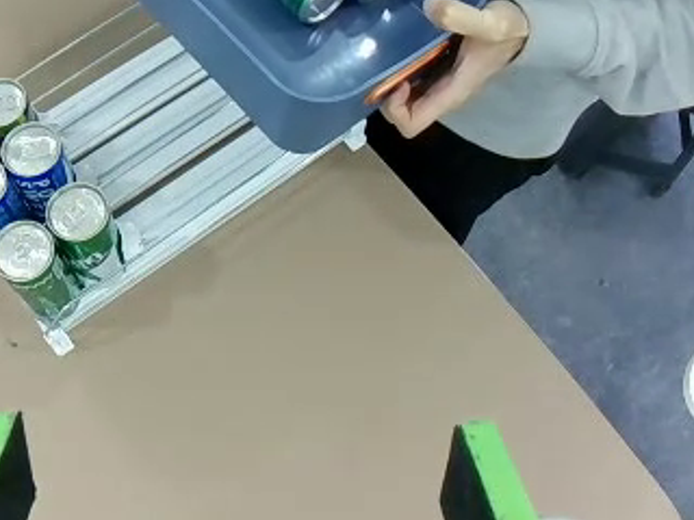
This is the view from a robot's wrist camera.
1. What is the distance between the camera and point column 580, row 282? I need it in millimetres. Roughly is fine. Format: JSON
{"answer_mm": 1814}
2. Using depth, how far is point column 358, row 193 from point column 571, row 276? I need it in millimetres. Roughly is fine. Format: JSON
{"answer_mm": 1154}
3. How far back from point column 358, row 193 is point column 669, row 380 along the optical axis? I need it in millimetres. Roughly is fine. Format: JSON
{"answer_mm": 978}
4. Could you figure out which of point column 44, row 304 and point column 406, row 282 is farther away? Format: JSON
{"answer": "point column 406, row 282"}
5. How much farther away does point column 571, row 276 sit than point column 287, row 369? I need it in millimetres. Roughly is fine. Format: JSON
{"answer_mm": 1091}
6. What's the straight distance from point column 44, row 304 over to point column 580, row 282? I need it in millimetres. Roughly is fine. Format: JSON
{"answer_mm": 1430}
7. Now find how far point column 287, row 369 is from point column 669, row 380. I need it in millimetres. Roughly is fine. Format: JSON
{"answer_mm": 1355}
